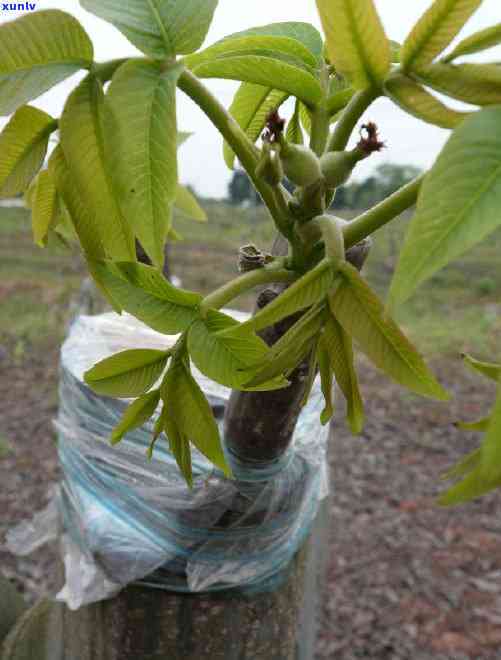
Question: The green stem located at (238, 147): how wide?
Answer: Around 6mm.

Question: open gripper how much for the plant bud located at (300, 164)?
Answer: Around 10mm.

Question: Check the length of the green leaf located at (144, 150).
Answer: Around 56mm.

